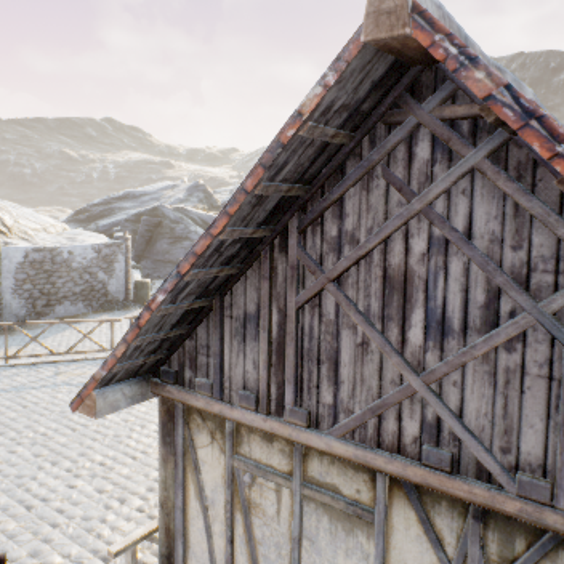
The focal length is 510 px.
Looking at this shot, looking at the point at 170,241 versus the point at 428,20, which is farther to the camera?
the point at 170,241

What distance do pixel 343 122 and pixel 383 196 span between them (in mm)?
575

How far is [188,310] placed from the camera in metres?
4.41

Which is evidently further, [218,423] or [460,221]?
[218,423]

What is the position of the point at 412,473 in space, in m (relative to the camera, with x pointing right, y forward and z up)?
(0.89, 3.55, -1.28)

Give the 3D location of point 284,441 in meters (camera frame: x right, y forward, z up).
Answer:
(0.03, 4.59, -1.37)

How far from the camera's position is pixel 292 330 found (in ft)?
13.2

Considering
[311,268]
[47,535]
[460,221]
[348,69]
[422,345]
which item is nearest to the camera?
[348,69]

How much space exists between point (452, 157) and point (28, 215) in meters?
36.6

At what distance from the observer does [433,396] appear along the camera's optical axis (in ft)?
11.2

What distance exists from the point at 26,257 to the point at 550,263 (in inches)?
816

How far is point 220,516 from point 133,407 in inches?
309

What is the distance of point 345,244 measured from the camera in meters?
3.71

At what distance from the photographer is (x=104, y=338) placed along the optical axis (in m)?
18.4

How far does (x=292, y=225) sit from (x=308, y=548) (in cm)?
279

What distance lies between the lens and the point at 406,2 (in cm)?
254

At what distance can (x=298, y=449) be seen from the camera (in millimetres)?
4455

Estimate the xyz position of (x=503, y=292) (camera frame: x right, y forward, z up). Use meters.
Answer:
(1.35, 3.09, -0.05)

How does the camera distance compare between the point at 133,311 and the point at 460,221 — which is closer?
the point at 460,221

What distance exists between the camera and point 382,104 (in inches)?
132

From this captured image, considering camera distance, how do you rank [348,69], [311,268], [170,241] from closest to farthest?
[348,69] → [311,268] → [170,241]

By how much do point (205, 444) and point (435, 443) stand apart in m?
2.51

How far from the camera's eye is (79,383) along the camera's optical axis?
14.0 m
